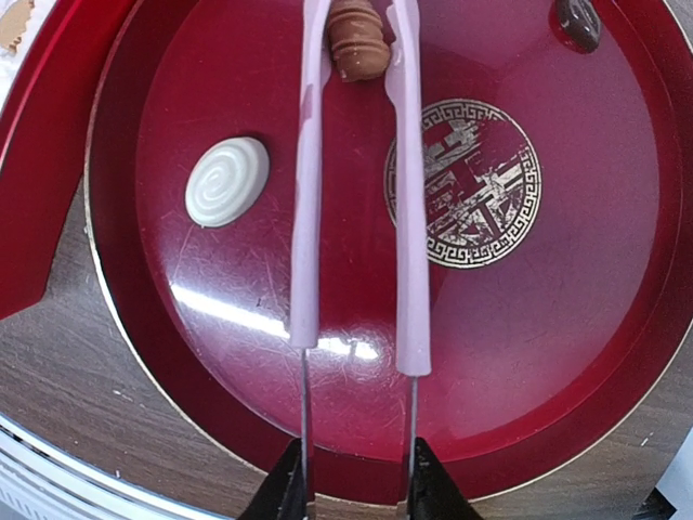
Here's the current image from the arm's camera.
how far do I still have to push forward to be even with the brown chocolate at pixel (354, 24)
Something like 63 millimeters.
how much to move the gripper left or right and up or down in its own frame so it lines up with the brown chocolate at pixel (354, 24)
You'd move 1 millimeter to the left and 115 millimeters up.
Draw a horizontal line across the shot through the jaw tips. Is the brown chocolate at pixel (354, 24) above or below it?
In the shot, the brown chocolate at pixel (354, 24) is above the jaw tips.
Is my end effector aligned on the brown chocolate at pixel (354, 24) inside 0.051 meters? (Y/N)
N
